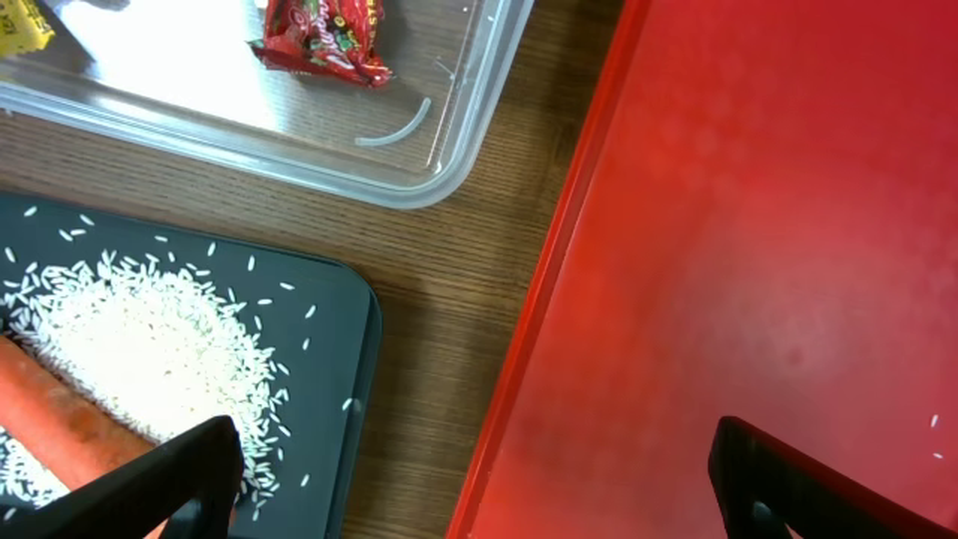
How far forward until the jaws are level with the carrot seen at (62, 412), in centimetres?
Looks like 8.9 cm.
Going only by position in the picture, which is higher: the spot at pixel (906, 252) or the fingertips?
In the picture, the spot at pixel (906, 252) appears higher than the fingertips.
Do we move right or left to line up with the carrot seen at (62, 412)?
Confirmed: left.
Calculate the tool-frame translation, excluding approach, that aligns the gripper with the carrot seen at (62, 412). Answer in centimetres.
The sideways and vertical offset from the gripper's axis to the carrot seen at (62, 412) is 18.1 cm to the left and 7.5 cm down.
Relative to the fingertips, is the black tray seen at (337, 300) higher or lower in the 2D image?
In the 2D image, the black tray seen at (337, 300) appears higher than the fingertips.
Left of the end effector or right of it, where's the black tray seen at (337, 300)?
Easy: left.
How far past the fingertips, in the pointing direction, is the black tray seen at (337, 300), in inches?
Looks like 5.1 in.
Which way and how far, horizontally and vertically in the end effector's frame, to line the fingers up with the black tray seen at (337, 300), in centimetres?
Go 6.6 cm to the left and 4.1 cm down.
